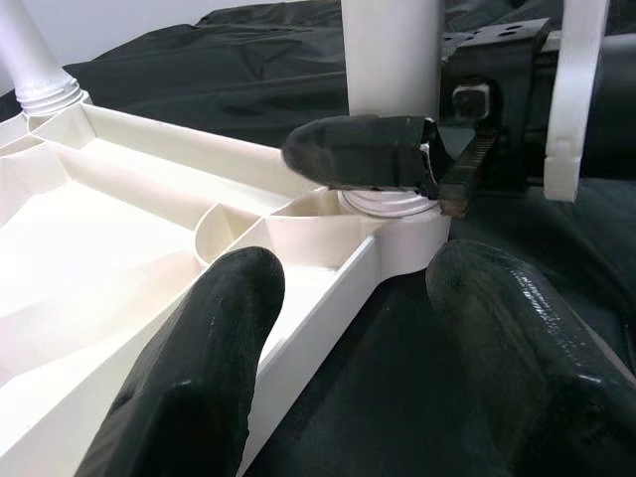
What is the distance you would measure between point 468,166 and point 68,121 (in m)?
0.290

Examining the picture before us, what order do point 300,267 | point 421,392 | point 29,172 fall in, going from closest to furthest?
1. point 421,392
2. point 300,267
3. point 29,172

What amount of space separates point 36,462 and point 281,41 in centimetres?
43.4

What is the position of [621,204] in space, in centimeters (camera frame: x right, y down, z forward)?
(15.3, -1.7, 20.3)

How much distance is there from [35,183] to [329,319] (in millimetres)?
228

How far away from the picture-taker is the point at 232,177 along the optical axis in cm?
24.1

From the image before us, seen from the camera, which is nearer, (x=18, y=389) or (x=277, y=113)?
(x=18, y=389)

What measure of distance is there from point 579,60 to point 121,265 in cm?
20.6

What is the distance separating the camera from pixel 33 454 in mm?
116

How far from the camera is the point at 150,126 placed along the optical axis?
0.874 feet

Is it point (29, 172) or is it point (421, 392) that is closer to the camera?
point (421, 392)

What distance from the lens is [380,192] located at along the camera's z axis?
0.164 m

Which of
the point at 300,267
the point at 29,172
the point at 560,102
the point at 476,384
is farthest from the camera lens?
the point at 29,172

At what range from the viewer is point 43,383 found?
156 millimetres

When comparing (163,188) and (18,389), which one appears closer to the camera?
(18,389)

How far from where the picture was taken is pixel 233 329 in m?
0.067

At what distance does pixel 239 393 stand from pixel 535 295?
5.1 centimetres

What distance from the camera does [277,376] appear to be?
0.134 metres

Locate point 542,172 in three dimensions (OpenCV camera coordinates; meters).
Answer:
(0.074, -0.022, 0.134)

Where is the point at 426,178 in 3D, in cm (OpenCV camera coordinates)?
(3.3, -1.9, 12.6)

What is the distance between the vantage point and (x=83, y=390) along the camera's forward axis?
128 mm

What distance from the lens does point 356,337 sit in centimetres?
16.9

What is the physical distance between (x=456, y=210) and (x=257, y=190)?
0.433 feet
